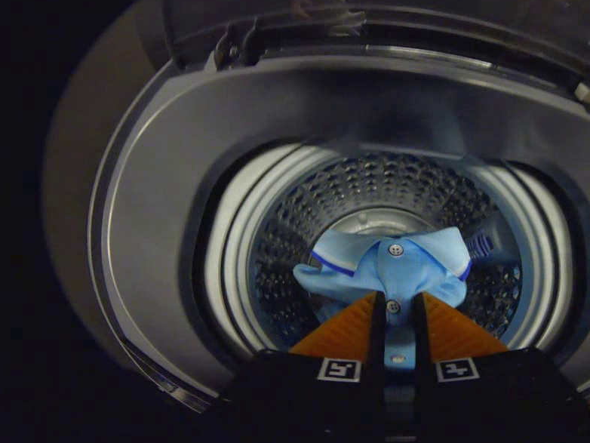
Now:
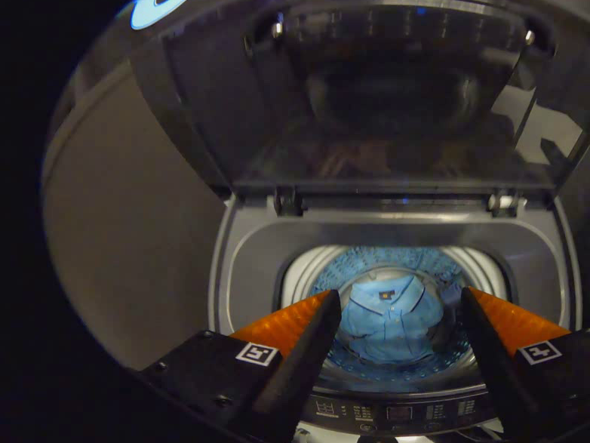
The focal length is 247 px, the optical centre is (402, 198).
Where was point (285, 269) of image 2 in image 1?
[222, 181]
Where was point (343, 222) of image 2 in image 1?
[322, 69]
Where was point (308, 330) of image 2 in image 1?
on the gripper
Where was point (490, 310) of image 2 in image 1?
on the gripper
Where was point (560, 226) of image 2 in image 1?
out of view
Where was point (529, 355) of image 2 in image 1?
on the gripper
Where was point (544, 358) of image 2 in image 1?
on the gripper
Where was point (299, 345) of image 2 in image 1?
on the gripper
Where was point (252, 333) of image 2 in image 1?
on the gripper
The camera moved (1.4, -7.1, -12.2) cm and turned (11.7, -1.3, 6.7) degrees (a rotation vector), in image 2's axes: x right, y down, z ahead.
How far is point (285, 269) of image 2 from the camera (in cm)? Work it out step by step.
Same point in image 1: (222, 181)
Lens distortion: too large to triangulate
Depth by eye ≈ 28.0 cm
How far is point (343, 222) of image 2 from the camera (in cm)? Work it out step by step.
Same point in image 1: (322, 69)
Lens distortion: too large to triangulate
Depth by eye ≈ 23.5 cm
